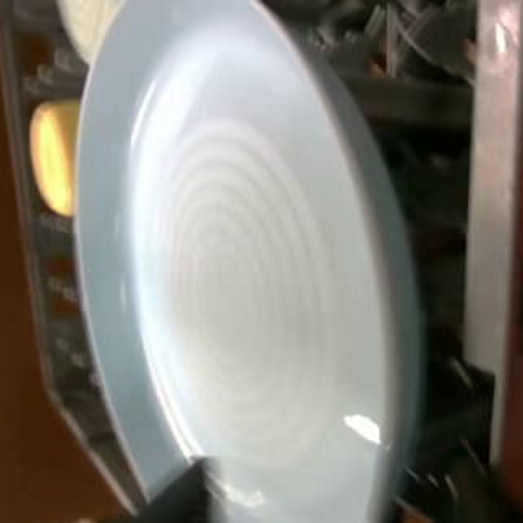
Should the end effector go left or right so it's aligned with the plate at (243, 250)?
Left, that's it.

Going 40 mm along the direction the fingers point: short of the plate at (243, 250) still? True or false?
true

